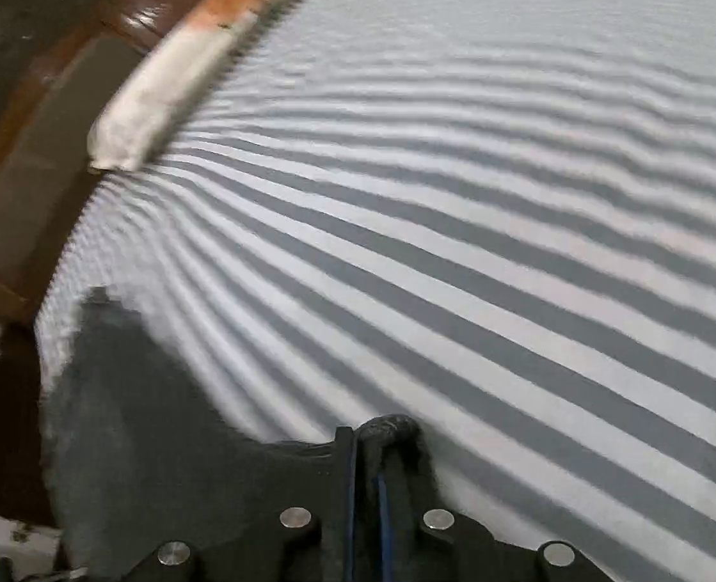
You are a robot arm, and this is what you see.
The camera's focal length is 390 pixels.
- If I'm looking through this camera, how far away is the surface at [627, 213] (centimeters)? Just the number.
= 11.0
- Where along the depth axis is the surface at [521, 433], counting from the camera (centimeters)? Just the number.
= 10.1
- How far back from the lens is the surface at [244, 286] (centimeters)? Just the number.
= 21.1
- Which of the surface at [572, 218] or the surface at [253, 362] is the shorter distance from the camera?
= surface at [572, 218]
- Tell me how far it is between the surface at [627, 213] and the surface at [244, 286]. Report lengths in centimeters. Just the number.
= 18.5
